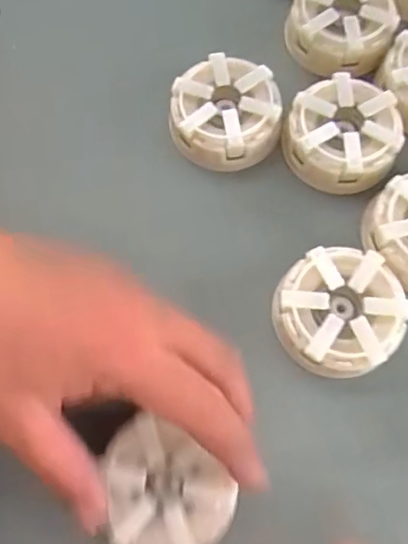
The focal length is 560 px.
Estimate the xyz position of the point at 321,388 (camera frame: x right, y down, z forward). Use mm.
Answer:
(58, 58, 283)

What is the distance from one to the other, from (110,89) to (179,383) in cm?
43.2

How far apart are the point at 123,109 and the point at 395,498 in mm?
459

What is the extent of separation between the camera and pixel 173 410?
22.3cm

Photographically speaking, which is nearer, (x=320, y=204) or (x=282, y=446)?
(x=282, y=446)

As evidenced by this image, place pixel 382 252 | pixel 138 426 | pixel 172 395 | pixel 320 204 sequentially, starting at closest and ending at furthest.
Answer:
pixel 172 395, pixel 138 426, pixel 382 252, pixel 320 204

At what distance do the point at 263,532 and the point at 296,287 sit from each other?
116mm

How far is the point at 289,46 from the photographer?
33.1cm

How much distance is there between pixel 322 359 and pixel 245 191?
10.5cm

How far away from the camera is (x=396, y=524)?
0.879 ft

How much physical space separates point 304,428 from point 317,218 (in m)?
0.112

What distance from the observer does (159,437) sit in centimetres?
25.3

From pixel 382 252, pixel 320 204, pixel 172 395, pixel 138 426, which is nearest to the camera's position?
pixel 172 395

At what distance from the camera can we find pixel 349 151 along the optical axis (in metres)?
0.290

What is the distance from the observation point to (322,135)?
0.964 feet

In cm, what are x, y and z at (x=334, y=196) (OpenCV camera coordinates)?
(7.3, -4.3, 31.2)

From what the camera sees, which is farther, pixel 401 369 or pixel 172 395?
pixel 401 369

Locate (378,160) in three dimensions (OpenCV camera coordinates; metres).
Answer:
(0.091, -0.059, 0.292)

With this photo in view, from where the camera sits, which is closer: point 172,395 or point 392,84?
point 172,395

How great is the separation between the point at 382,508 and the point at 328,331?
0.088 metres

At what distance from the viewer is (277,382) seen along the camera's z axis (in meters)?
0.286

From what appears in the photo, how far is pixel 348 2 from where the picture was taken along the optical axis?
314 mm

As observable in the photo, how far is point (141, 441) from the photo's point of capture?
25.2 cm
